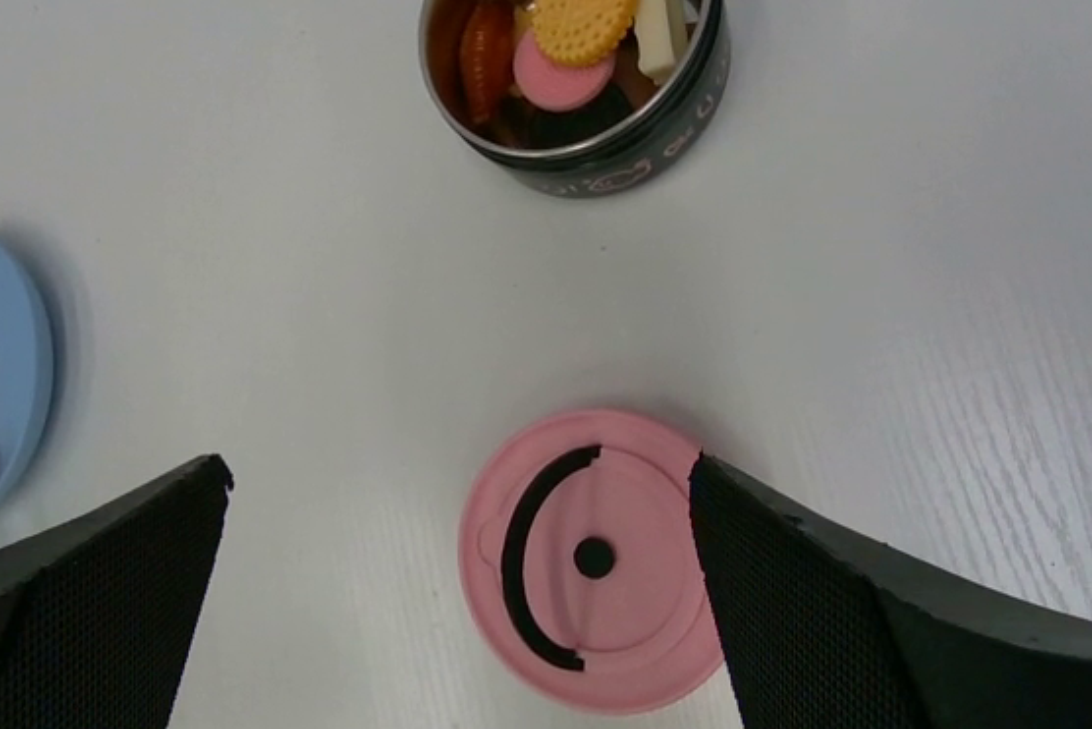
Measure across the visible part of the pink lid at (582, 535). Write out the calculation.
True size ≈ 12.0 cm
Edge pixels: (568, 413), (602, 711)
Size in the image = √((602 − 568)² + (711 − 413)²) = 300 px
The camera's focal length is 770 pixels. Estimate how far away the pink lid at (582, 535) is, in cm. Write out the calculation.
Depth = focal length × true size ÷ size in the image = 770 × 12.0 ÷ 300 = 30.8 cm
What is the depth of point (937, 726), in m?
0.07
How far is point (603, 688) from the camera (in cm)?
30.7
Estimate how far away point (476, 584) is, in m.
0.34
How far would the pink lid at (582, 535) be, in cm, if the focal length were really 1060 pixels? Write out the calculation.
Depth = focal length × true size ÷ size in the image = 1060 × 12.0 ÷ 300 = 42.4 cm
